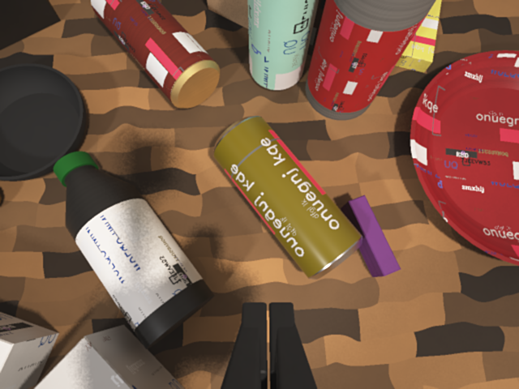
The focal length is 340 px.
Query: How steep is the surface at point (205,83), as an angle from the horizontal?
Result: 90°
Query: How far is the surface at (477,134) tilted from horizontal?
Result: 0°
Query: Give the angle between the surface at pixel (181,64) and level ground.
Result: 10°
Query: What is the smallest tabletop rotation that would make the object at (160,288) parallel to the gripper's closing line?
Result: 52°
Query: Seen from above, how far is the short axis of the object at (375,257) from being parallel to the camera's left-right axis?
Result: 24°
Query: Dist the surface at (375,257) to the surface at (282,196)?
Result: 88 millimeters
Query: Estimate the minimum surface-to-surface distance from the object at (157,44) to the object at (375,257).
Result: 160 millimeters
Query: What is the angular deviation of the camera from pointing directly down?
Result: 15°
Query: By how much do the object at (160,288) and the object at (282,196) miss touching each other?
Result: 64 millimeters
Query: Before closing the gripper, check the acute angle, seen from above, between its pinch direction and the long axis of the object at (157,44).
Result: 50°
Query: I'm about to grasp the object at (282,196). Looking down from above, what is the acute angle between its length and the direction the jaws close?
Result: 53°
